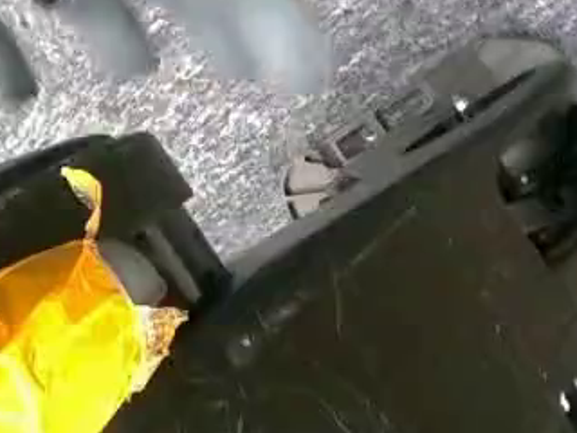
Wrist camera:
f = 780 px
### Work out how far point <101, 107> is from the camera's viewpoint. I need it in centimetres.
Maybe 68.7 centimetres.

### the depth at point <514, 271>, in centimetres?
16.6 centimetres, roughly.

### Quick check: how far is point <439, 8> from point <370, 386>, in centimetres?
Around 48.4 centimetres.

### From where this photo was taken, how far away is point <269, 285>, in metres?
0.133 metres.

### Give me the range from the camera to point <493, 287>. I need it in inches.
It's roughly 6.3 inches from the lens.

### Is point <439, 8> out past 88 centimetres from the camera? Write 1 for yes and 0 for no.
0

